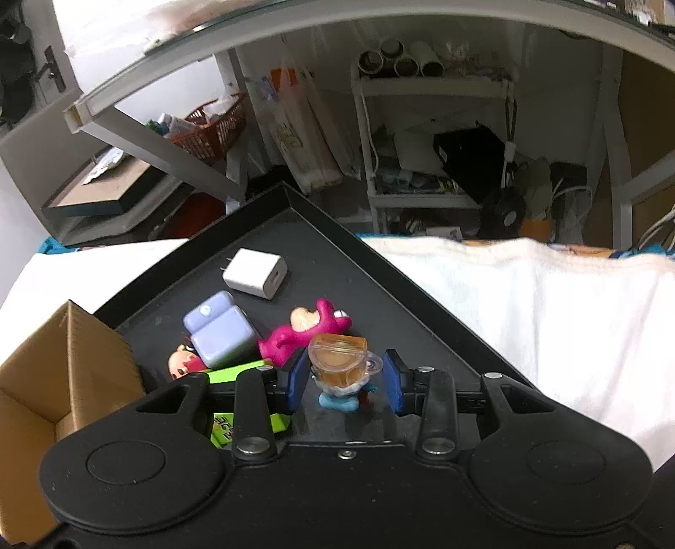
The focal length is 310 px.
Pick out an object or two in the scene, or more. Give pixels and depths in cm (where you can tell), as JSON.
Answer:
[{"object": "green box", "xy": [237, 371]}, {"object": "tray floor", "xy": [379, 295], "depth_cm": 24.9}, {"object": "pink toy", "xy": [303, 334]}, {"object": "amber beer mug", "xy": [337, 363], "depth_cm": 13.2}, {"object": "small doll", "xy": [182, 365], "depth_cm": 19.6}, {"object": "lilac case", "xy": [219, 329], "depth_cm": 20.3}]

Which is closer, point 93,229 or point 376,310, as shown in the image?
point 376,310

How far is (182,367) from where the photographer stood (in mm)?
195

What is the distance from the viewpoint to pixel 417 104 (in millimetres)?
644

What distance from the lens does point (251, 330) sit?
8.10 inches

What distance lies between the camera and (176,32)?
0.244m

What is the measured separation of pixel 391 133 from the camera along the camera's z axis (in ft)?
2.278

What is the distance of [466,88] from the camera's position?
1.385 feet

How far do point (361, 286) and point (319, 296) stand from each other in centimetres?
3.6

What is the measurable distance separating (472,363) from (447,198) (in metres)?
0.488

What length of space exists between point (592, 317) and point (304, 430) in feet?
0.772

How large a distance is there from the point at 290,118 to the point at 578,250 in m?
0.519

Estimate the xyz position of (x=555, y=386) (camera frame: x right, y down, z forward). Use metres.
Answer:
(0.145, 0.076, 0.174)

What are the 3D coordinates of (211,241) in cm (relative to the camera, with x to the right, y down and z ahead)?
(-14.1, -3.7, 30.2)

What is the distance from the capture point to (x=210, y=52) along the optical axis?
0.713 feet

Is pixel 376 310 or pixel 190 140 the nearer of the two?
pixel 376 310

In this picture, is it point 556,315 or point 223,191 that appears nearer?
point 556,315

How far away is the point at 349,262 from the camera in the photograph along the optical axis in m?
0.276
